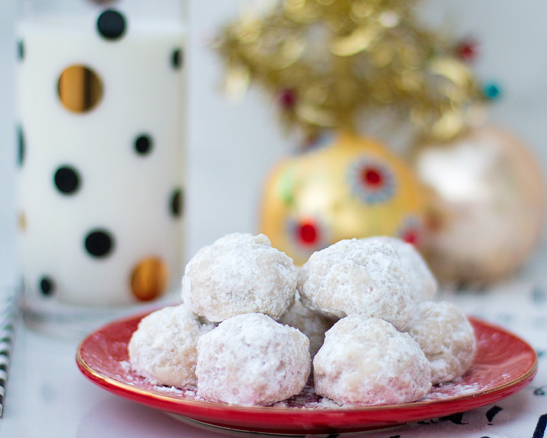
the powdered sugar coated cookie at pixel column 370, row 364 grasp width: 35 mm
measured depth of the powdered sugar coated cookie at pixel column 370, row 364: 281 mm
length estimate for the snowball cookie at pixel column 356, row 282: 36 mm
the snowball cookie at pixel column 356, row 282 ↔ the powdered sugar coated cookie at pixel column 370, row 364 distance: 29 mm
